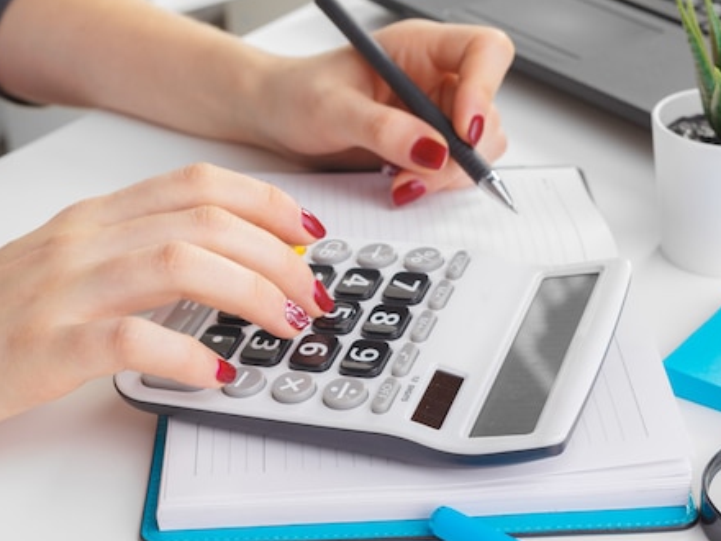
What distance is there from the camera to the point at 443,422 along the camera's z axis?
0.50 metres

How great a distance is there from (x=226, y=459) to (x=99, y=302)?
92 mm

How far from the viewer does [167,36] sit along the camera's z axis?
2.77ft

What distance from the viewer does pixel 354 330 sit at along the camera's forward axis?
56 cm

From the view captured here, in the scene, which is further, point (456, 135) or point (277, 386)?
point (456, 135)

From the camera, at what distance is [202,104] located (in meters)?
0.81

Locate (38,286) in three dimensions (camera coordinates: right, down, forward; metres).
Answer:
(-0.14, 0.01, 0.55)

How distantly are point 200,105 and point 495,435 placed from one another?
1.31ft

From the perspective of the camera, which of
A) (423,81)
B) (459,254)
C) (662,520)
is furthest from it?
(423,81)

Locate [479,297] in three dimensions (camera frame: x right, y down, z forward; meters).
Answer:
(0.06, 0.01, 0.58)

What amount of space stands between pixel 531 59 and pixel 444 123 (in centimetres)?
15

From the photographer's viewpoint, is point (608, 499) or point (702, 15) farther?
point (702, 15)

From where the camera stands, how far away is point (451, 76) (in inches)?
30.2

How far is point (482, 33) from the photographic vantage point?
75 cm

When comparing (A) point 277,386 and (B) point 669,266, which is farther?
(B) point 669,266

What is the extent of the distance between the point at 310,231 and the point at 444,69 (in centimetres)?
21

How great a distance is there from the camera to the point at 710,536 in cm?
48

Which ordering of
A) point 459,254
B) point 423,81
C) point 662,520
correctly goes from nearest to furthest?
point 662,520, point 459,254, point 423,81

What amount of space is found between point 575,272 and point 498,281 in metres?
0.04

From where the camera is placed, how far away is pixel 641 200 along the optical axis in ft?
2.40

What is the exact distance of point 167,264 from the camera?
21.0 inches

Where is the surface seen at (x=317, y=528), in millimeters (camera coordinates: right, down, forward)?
(-18, 105, 489)

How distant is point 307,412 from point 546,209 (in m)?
0.23
